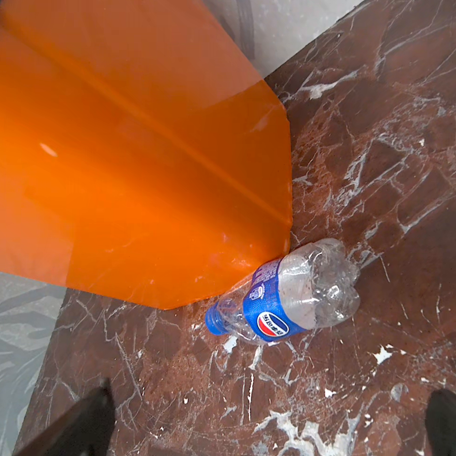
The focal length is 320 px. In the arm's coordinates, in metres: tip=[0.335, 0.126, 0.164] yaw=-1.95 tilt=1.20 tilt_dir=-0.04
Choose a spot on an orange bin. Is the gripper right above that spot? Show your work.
Orange bin: at (99, 156)
Where the gripper would land: (430, 427)
Gap right in the image ≈ -0.090 m
Gap up in the image ≈ 0.125 m
Image right, in the arm's axes = (cos(yaw), sin(yaw)) = (cos(-1.95), sin(-1.95)) = (-0.370, -0.929)
Image up, in the arm's axes = (-sin(yaw), cos(yaw)) = (0.929, -0.370)
Move = gap right × image right + gap up × image up = -0.090 × (-0.370, -0.929) + 0.125 × (0.929, -0.370) = (0.149, 0.037) m
Goal = tip + move = (0.335, 0.126) + (0.149, 0.037) = (0.484, 0.163) m
Distance to move = √(0.149² + 0.037²) = 0.154 m
Lined up (within 0.02 m)? 0.154 ≥ 0.02, so no
